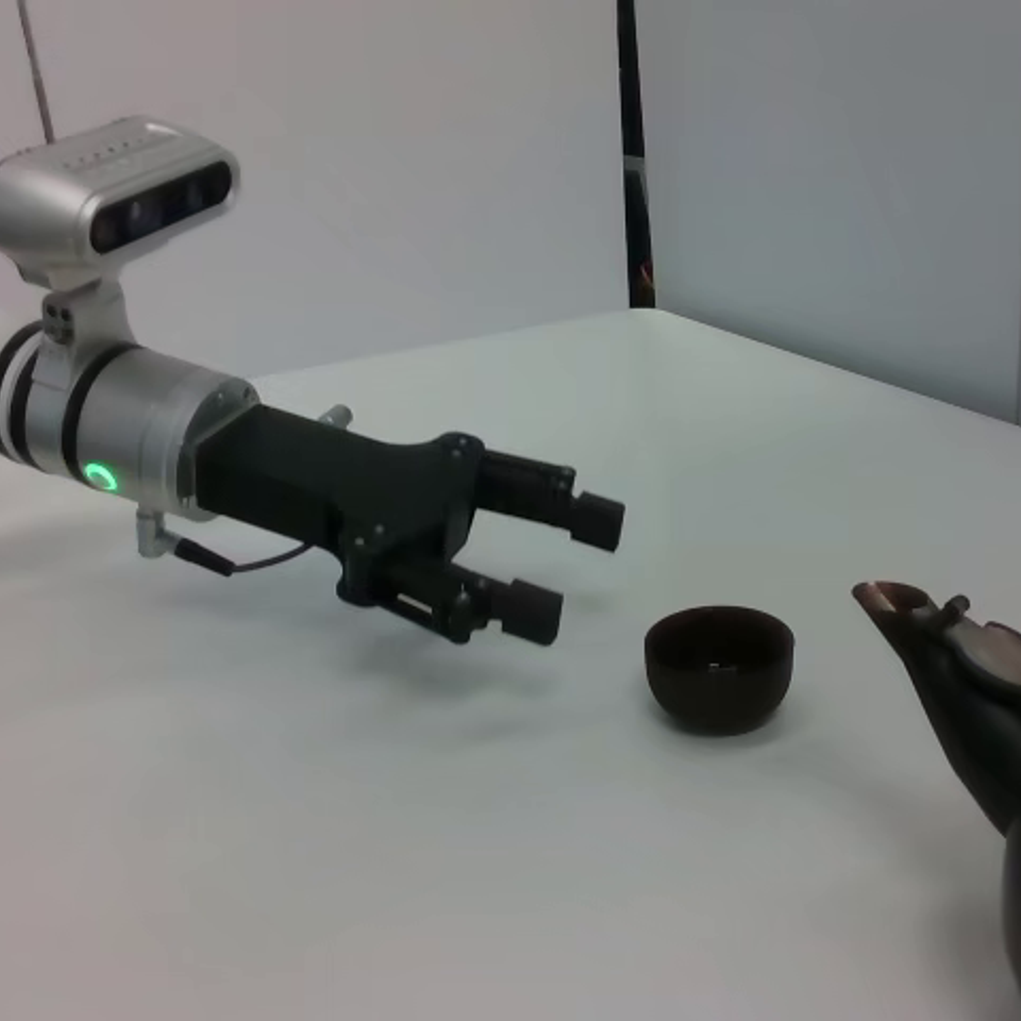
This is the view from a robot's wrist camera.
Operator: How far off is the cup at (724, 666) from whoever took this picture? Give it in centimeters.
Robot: The camera is 45.9 centimeters from the cup at (724, 666).
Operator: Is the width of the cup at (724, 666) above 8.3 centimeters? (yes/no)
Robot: No
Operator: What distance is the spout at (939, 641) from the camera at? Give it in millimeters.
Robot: About 312 millimeters.
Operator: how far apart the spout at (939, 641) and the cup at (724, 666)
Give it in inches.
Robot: That's roughly 6.0 inches.
